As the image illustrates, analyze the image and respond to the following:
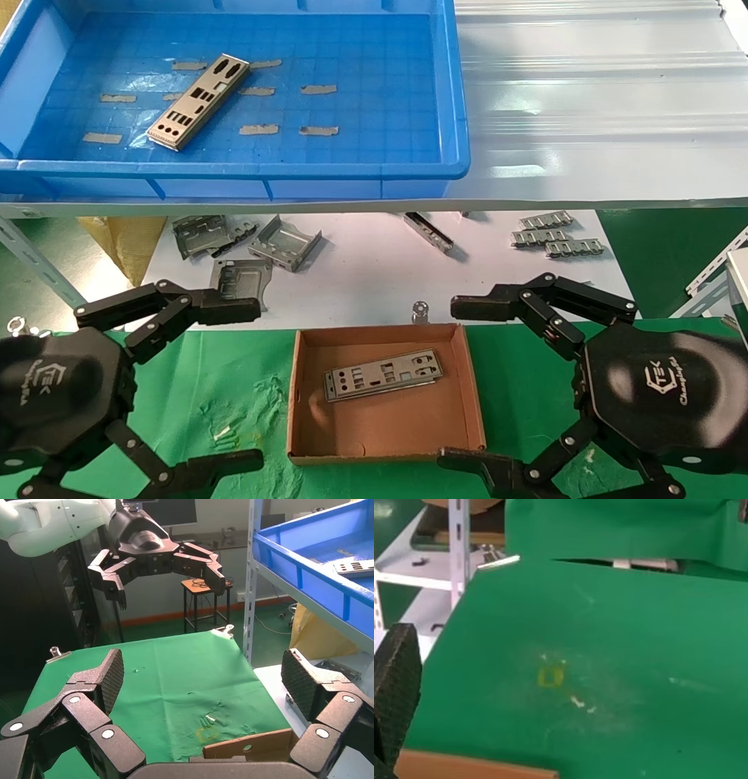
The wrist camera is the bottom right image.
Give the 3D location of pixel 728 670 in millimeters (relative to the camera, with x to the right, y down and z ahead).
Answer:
(220, 41, 733)

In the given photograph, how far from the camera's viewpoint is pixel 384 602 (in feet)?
7.304

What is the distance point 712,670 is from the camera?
731mm

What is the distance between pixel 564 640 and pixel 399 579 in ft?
3.850

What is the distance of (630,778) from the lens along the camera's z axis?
585mm

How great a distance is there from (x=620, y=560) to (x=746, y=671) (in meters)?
0.797

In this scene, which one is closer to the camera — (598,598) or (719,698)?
(719,698)

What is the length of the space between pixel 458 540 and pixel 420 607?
131.1cm

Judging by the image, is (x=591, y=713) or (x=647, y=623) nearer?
(x=591, y=713)

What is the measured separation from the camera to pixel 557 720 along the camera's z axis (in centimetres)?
64.2

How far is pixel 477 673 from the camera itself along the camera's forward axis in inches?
27.62

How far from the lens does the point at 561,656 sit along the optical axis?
28.89 inches

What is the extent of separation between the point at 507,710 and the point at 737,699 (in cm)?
28.3

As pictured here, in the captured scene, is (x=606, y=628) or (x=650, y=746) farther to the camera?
(x=606, y=628)

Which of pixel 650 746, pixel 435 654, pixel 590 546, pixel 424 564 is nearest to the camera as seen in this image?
pixel 650 746

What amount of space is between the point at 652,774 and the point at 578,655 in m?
0.204

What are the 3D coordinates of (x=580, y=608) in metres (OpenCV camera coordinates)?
(0.028, -0.046, 0.826)

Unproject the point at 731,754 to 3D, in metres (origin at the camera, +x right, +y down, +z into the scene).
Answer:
(0.187, 0.127, 0.619)

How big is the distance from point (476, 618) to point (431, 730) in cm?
21.8

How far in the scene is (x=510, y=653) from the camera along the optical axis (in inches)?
28.93

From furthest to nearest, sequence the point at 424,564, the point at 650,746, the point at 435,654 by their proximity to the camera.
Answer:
the point at 424,564 → the point at 435,654 → the point at 650,746

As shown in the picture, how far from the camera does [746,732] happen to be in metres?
0.648

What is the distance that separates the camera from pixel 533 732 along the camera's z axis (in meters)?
0.626
